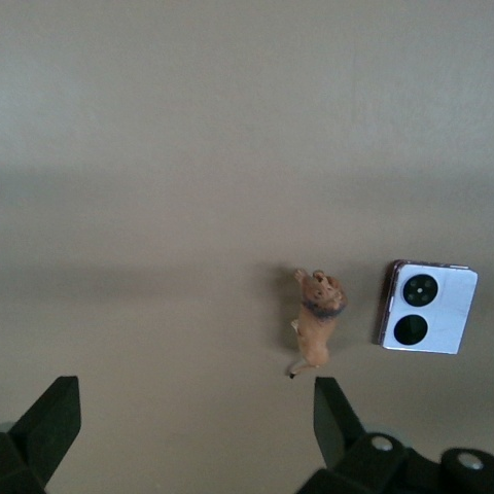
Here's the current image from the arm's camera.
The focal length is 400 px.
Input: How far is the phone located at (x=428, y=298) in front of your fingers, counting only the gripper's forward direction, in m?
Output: 0.196
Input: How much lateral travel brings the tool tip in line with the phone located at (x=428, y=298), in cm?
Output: 19.7 right
